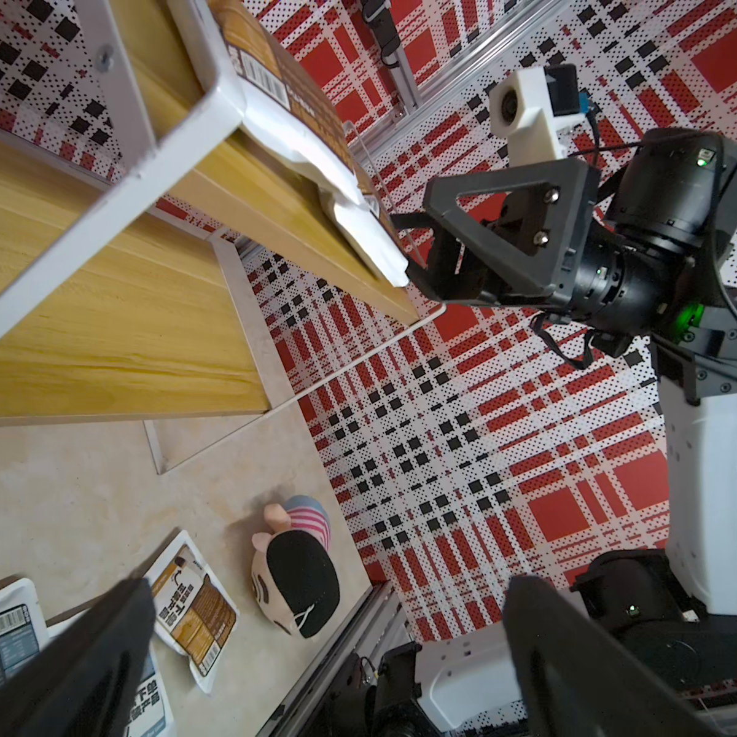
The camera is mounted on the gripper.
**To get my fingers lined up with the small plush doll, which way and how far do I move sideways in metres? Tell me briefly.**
Roughly 0.037m left for the small plush doll.

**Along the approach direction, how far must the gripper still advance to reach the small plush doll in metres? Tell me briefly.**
About 0.257m along the axis.

